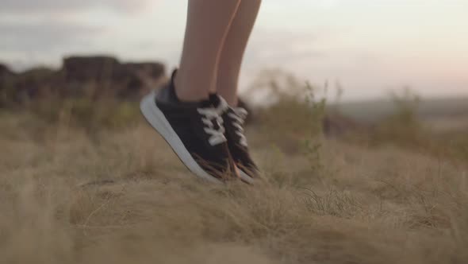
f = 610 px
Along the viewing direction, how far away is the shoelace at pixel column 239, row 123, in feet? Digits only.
4
